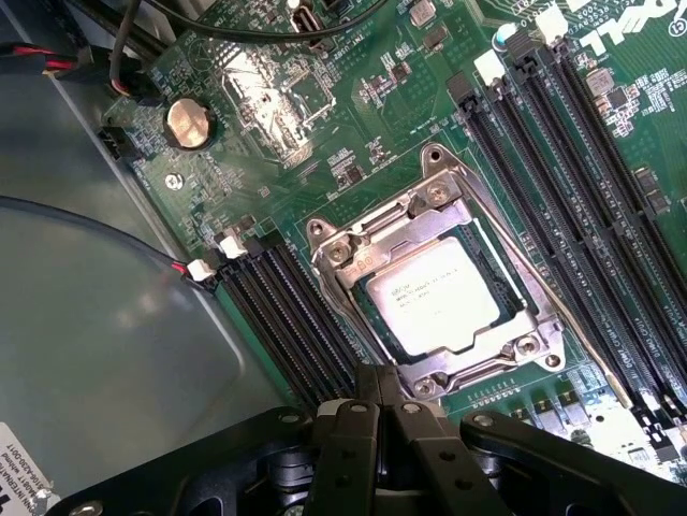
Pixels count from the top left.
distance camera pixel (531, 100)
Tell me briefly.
Pixel (531, 100) has a depth from the camera of 0.144 m.
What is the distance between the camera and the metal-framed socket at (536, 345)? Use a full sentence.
The camera depth at the metal-framed socket at (536, 345) is 0.163 m.
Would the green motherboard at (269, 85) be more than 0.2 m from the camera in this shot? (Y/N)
N
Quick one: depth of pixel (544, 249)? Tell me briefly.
The distance from the camera to pixel (544, 249) is 0.157 m.
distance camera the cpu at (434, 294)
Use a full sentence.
The z-distance from the camera to the cpu at (434, 294) is 0.168 m.
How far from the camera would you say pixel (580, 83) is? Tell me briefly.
In camera coordinates, pixel (580, 83) has a depth of 0.140 m.
